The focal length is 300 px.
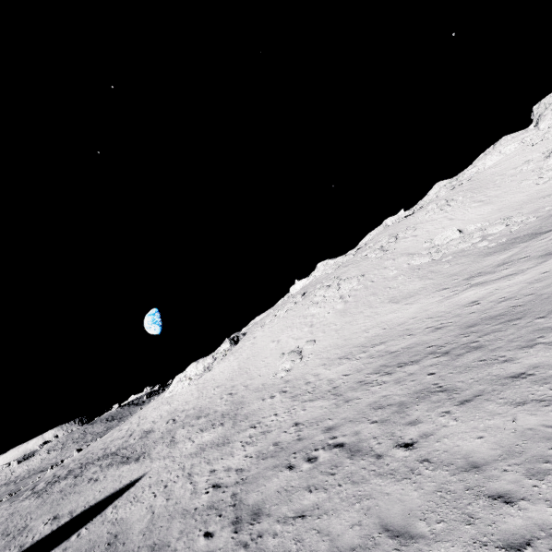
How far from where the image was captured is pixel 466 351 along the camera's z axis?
12.9 meters

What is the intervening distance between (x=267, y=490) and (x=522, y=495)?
8484 millimetres

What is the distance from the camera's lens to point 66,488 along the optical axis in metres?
26.2

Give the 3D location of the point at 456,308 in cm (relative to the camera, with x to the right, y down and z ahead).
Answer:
(1106, 206, 1830)

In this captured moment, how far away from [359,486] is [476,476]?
324cm

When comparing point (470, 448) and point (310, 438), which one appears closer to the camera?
point (470, 448)

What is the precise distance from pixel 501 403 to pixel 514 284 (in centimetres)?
1078

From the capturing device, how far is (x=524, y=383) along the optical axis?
29.9 feet

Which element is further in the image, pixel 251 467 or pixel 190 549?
pixel 251 467

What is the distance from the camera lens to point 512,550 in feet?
17.0

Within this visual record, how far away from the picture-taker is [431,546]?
19.6 feet

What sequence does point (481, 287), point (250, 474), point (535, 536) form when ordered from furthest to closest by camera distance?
1. point (481, 287)
2. point (250, 474)
3. point (535, 536)

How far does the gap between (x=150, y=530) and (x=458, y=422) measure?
14.5 m

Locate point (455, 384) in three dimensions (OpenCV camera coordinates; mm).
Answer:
(6661, 4061, 11028)

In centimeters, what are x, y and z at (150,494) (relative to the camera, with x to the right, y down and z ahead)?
(-767, 1332, 1763)

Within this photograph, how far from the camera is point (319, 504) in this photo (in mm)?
8949

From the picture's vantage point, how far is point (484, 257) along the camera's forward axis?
24.6 m

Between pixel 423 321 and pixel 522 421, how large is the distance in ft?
40.4

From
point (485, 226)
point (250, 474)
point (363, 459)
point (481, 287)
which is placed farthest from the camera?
point (485, 226)

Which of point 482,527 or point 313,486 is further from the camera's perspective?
point 313,486

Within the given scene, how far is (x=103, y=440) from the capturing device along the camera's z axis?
45.9 meters

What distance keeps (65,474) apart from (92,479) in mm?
11631

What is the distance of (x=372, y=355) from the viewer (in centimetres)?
1928
